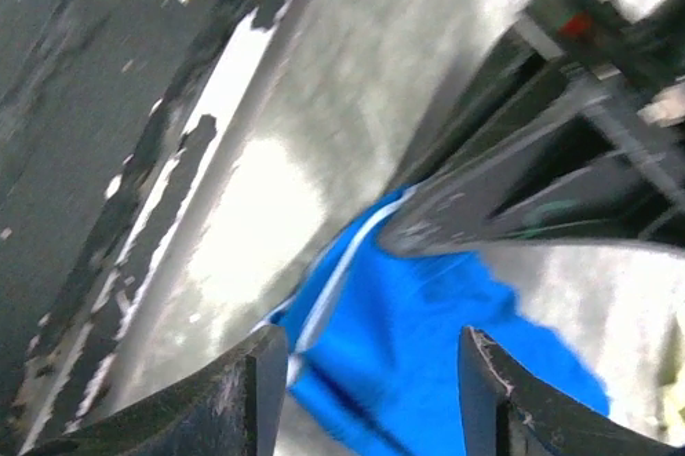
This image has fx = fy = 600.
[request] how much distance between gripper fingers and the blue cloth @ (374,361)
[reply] around 0.046 meters
